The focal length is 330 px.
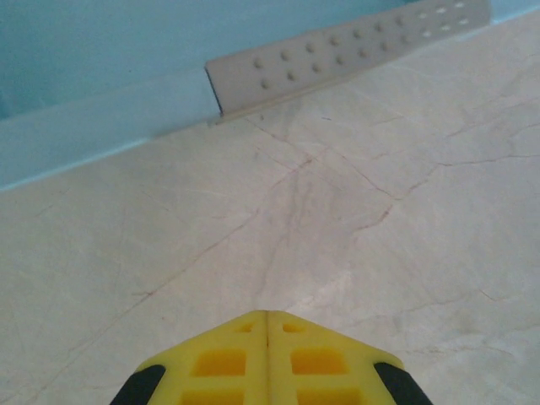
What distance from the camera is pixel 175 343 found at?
0.486ft

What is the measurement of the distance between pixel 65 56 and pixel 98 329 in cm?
11.0

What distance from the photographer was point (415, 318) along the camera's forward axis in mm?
191

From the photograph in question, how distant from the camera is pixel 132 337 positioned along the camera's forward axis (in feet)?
0.466

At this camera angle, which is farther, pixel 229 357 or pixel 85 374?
pixel 85 374

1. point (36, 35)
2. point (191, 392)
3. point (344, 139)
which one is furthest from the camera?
point (344, 139)

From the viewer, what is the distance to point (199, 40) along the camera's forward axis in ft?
0.461

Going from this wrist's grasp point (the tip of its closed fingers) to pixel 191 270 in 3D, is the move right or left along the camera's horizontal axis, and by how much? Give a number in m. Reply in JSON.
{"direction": "left", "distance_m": 0.034}

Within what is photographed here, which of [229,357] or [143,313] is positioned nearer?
[229,357]

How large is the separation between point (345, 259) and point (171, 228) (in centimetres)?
9.0

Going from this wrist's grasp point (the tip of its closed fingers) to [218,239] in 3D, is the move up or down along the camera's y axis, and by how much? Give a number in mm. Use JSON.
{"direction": "up", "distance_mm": 19}

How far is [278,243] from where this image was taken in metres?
0.161

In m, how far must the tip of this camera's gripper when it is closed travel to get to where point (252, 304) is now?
0.068

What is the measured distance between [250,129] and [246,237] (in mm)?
50

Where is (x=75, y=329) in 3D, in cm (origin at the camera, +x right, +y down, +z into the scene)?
(-7.8, 5.2, 13.5)

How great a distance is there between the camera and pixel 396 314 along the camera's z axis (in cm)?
18.6

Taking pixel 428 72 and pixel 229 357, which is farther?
pixel 428 72

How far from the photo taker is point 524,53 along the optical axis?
207mm

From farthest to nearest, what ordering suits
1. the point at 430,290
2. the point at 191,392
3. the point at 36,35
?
the point at 430,290
the point at 36,35
the point at 191,392

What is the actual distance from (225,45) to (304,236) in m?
0.095

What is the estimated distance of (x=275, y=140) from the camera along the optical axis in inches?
6.21

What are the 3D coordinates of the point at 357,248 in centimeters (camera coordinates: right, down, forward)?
(4.9, 2.4, 17.6)

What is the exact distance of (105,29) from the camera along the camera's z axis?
129mm

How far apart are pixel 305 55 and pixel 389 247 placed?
0.139 metres

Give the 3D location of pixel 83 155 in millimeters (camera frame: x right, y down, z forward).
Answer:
(-33, -9, 59)

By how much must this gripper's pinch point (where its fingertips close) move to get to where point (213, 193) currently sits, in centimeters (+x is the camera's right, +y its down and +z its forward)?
(-2.4, -4.0, 5.7)

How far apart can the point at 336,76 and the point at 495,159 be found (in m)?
0.183
